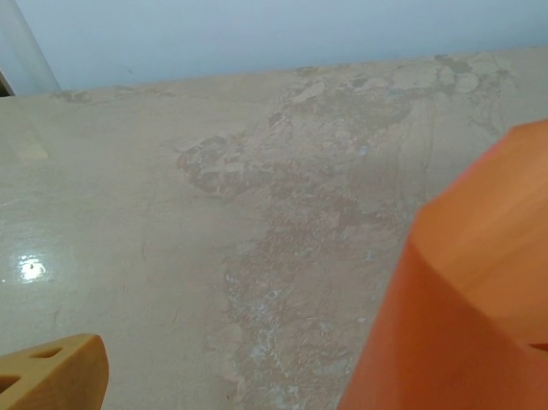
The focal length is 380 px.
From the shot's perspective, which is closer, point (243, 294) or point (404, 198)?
point (243, 294)

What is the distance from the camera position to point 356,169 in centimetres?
34.7

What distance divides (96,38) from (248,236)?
339 millimetres

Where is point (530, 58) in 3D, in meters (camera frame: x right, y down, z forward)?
(0.308, -0.177, 0.463)

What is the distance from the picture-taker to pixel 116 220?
1.027 feet

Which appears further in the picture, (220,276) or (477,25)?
(477,25)

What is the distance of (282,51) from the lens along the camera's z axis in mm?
494

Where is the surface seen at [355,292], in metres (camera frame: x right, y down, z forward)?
(0.058, 0.063, 0.269)

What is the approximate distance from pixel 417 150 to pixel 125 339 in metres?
0.30

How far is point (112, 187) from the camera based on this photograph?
1.105 ft

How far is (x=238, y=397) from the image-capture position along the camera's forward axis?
225 millimetres

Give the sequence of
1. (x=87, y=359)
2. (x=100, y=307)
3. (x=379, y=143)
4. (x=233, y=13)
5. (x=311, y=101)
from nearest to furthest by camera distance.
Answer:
1. (x=87, y=359)
2. (x=100, y=307)
3. (x=379, y=143)
4. (x=311, y=101)
5. (x=233, y=13)

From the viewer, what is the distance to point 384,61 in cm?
46.4

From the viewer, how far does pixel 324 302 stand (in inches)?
10.39

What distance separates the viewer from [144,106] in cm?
41.5

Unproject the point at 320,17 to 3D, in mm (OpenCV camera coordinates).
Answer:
(58, -233, 470)

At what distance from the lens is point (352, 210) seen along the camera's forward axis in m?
0.32

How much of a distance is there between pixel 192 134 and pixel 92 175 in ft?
0.34

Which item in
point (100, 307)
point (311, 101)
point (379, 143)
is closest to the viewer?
point (100, 307)

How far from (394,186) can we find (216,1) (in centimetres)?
30.1

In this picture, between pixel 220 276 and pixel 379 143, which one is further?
pixel 379 143

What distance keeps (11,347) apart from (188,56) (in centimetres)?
38.1

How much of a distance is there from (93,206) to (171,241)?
85 millimetres
